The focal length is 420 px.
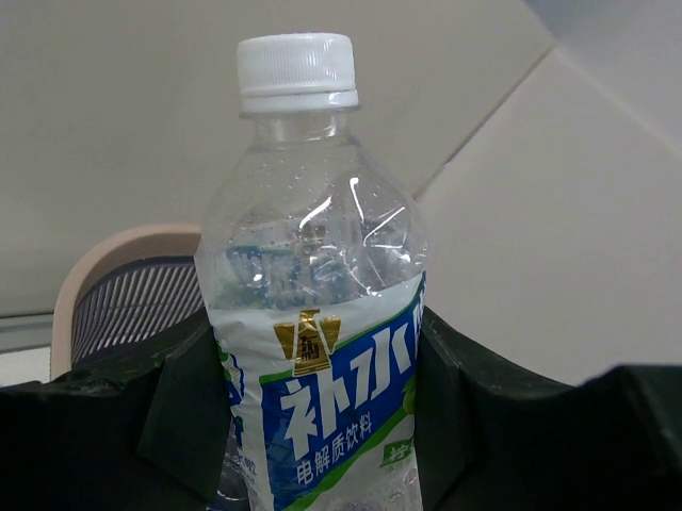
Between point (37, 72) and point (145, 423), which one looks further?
point (37, 72)

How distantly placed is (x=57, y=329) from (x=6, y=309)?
1.189 ft

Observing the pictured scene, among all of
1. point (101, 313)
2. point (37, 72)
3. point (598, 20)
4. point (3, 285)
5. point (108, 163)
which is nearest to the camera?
point (101, 313)

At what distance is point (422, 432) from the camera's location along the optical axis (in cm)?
10.4

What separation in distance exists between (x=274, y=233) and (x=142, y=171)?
354mm

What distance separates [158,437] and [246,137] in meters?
0.39

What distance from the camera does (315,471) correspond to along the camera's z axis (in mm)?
110

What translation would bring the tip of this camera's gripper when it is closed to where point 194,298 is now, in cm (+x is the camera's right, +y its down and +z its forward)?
(-10.6, 1.3, 16.9)

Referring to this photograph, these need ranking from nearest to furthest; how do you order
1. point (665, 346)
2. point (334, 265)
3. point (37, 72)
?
point (334, 265), point (37, 72), point (665, 346)

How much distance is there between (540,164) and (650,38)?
17.6 centimetres

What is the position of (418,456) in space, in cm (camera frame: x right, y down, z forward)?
(2.0, 5.2, 10.9)

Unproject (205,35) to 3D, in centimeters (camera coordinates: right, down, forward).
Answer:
(-10.6, -17.5, 32.4)

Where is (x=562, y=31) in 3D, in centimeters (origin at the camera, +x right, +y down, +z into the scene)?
(29.2, -30.1, 54.6)

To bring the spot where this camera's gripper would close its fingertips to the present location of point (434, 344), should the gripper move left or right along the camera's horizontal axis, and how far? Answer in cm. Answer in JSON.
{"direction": "right", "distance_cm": 2.8}

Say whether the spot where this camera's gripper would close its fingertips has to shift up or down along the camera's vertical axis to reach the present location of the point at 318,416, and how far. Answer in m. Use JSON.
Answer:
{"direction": "down", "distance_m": 0.022}

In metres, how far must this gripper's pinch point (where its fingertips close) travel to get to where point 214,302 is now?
0.05

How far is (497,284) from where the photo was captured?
23.99 inches

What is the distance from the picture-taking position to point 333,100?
0.10 meters

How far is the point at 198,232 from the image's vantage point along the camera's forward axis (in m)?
0.27

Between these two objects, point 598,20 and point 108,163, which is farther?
point 598,20

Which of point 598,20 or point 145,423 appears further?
point 598,20

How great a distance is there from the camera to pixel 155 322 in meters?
0.31

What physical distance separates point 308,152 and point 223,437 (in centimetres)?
8.1

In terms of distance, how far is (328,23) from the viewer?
368 mm

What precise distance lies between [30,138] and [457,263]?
0.55m

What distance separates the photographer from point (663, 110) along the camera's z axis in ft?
1.56

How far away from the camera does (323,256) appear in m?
0.10
